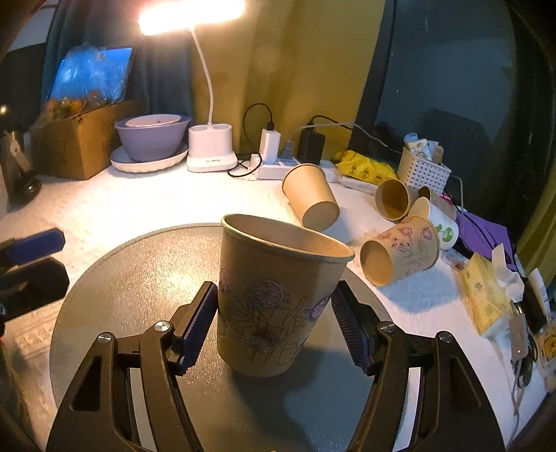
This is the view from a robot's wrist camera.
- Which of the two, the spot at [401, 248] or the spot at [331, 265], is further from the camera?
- the spot at [401, 248]
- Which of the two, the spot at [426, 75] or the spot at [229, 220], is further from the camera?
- the spot at [426, 75]
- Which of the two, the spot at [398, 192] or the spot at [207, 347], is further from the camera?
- the spot at [398, 192]
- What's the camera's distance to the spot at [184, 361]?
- 6.4 centimeters
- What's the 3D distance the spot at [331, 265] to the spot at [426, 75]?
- 67.7 centimeters
